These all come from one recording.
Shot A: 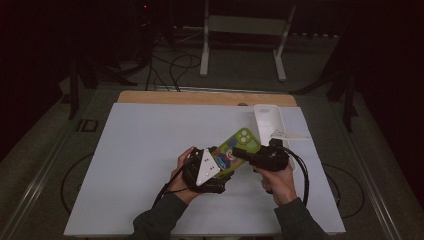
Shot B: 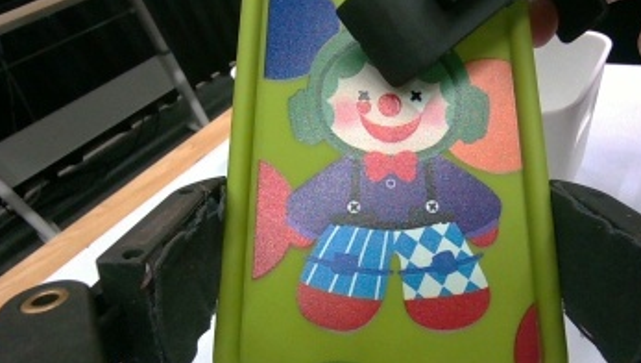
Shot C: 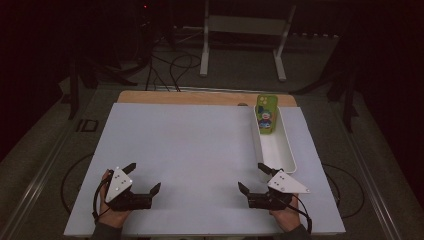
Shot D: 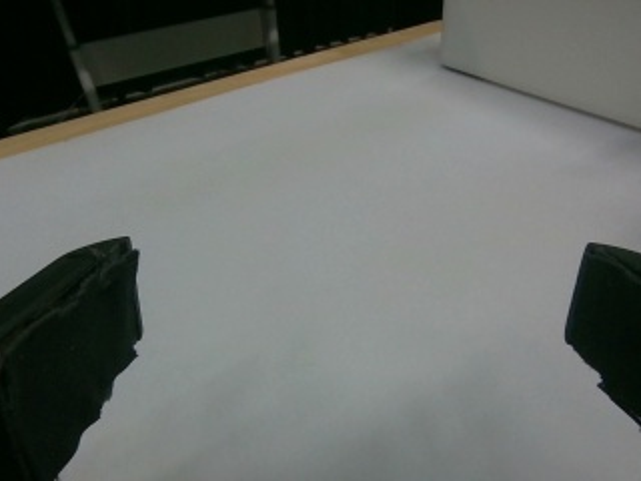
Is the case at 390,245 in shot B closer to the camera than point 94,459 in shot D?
Yep.

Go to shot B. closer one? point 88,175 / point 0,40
point 0,40

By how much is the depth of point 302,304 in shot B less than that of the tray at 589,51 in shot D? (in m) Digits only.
0.266

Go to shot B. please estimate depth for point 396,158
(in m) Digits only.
0.087

